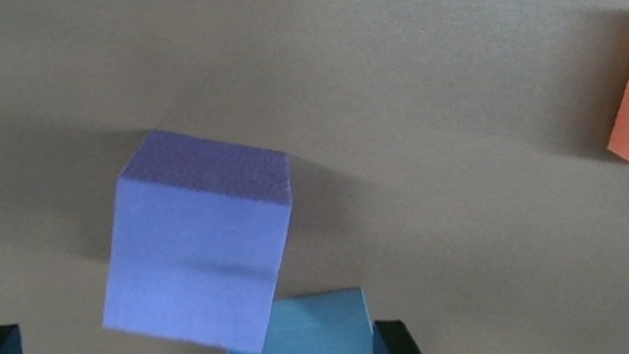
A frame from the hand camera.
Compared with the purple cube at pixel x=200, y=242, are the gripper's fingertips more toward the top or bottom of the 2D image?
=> Bottom.
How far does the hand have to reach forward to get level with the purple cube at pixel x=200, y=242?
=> 4.4 centimeters.
